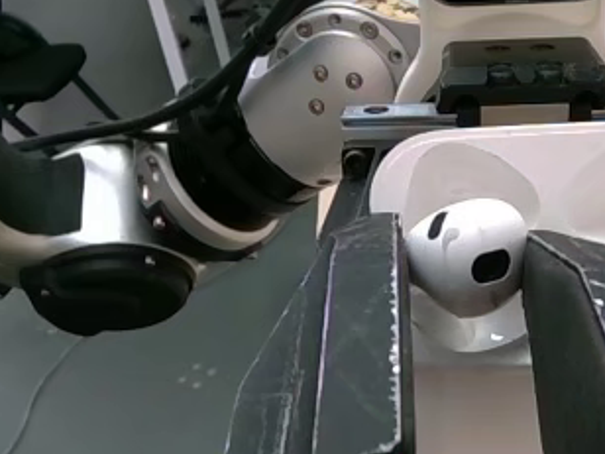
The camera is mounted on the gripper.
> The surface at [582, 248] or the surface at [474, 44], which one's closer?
Should be the surface at [582, 248].
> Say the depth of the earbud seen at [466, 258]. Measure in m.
0.095m.
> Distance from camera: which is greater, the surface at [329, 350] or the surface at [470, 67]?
It would be the surface at [470, 67].
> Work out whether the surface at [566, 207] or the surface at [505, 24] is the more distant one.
It's the surface at [505, 24].
